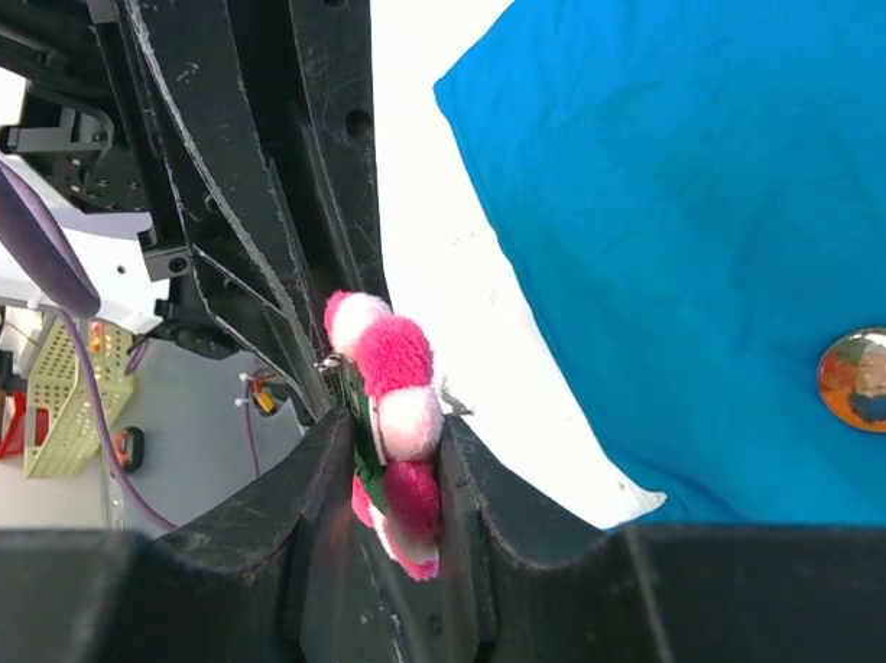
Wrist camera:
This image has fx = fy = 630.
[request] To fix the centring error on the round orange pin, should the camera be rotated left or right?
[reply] right
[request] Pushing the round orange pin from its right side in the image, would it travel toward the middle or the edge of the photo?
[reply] the middle
